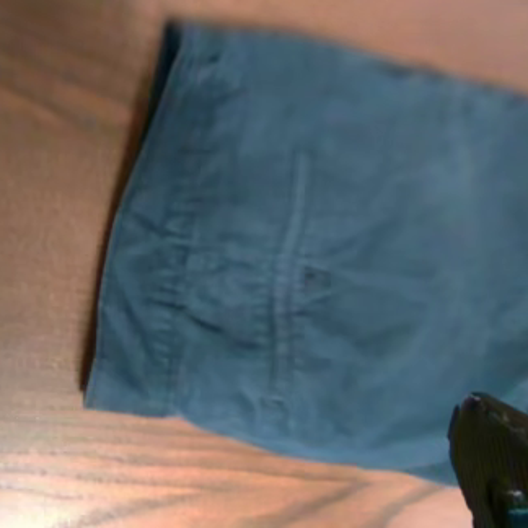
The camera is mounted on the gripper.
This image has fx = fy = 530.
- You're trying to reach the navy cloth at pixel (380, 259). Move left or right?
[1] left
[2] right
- [2]
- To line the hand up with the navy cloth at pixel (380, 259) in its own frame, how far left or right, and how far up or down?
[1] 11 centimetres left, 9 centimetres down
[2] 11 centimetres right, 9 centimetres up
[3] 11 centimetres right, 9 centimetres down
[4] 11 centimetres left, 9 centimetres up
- [3]
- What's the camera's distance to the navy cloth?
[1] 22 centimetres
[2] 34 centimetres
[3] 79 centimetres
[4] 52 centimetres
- [2]
